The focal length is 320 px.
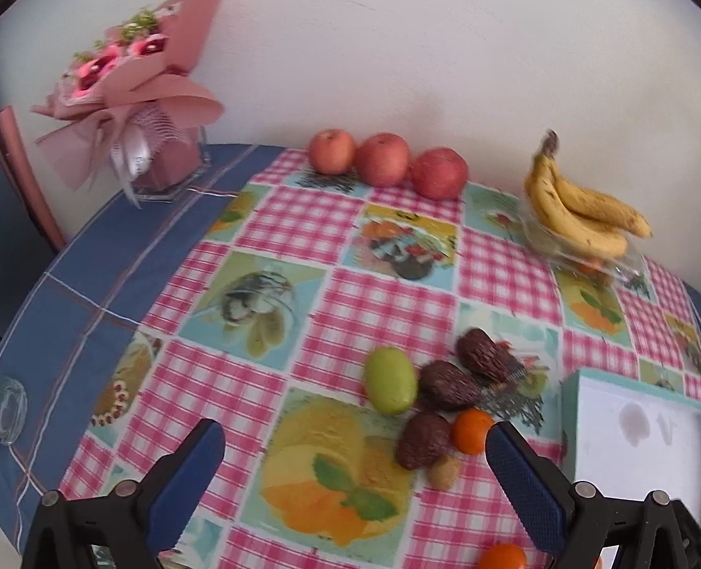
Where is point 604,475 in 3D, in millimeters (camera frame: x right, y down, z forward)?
(230, 158, 171)

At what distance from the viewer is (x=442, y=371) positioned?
21.2 cm

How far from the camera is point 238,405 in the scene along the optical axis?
0.22 metres

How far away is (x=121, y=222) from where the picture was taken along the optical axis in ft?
1.24

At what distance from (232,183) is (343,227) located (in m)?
0.20

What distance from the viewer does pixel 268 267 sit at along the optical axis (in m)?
0.31

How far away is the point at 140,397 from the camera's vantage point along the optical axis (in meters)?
0.21

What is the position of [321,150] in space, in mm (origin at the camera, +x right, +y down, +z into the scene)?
(-39, -186, 404)

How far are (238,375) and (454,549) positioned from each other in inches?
8.46

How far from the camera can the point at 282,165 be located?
0.46 meters

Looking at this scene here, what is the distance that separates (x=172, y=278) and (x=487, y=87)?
0.47 metres

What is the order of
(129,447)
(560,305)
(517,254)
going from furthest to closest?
(517,254) → (560,305) → (129,447)

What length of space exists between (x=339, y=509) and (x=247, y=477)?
7.0cm

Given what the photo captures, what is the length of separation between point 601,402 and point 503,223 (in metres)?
0.26

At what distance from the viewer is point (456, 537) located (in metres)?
0.16

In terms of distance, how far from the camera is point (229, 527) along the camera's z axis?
0.513 feet

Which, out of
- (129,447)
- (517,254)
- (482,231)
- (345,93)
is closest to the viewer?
(129,447)

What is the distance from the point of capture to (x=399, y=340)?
0.26 m

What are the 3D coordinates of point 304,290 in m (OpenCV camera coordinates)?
(-0.043, 0.005, 0.293)

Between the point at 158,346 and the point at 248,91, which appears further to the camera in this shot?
the point at 248,91

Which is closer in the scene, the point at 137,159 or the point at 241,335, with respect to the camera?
the point at 241,335

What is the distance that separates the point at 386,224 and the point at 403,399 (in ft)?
0.70
